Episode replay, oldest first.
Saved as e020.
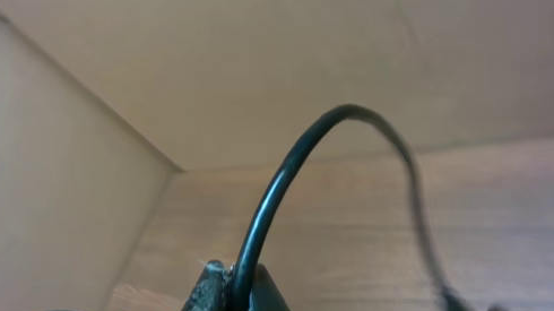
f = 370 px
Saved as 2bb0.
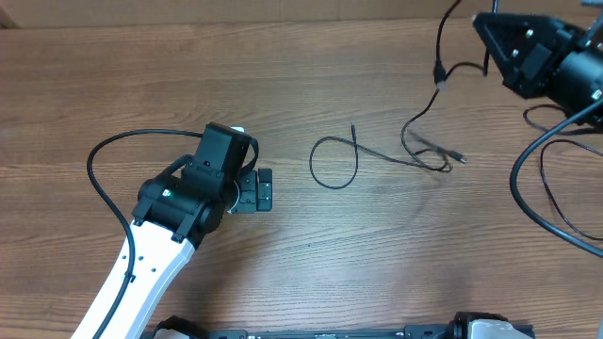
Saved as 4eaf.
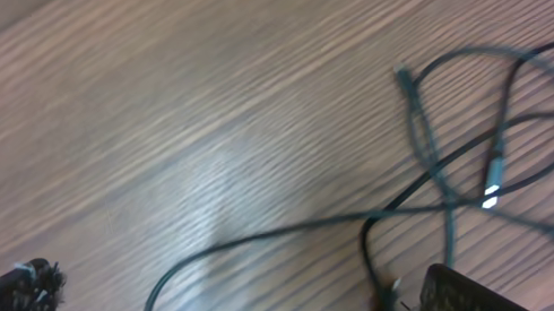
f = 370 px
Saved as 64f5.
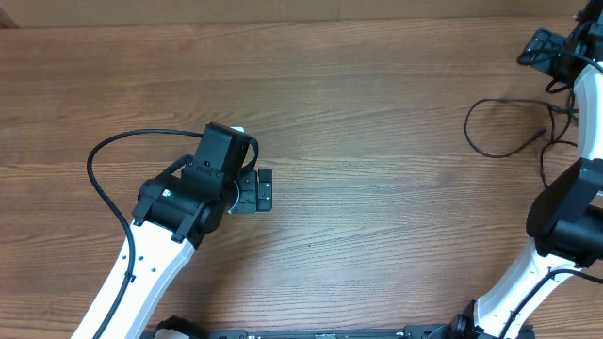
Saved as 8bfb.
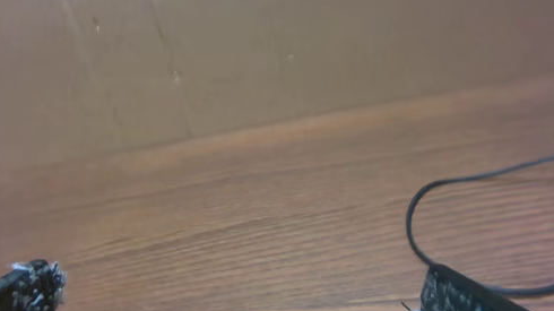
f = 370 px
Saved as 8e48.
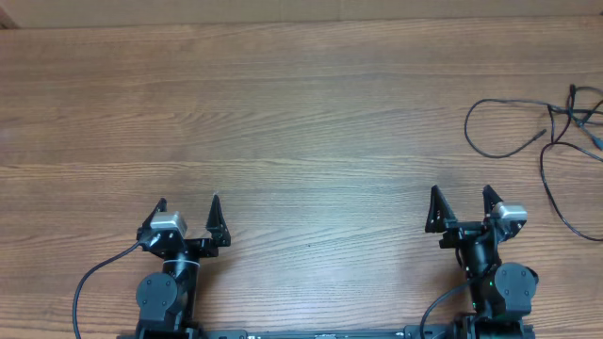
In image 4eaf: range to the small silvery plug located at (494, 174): 264 millimetres
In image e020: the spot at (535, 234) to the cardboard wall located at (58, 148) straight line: 1033 millimetres
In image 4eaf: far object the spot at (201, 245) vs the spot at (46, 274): the spot at (201, 245)
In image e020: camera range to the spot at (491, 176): 625 millimetres
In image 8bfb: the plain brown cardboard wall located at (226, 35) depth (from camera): 562 millimetres
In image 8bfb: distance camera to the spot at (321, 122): 598 millimetres
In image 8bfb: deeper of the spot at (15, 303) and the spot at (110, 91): the spot at (110, 91)
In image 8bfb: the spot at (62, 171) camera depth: 632 millimetres
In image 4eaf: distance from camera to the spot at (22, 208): 256 millimetres
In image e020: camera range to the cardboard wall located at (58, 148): 937 millimetres
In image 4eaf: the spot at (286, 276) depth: 251 millimetres
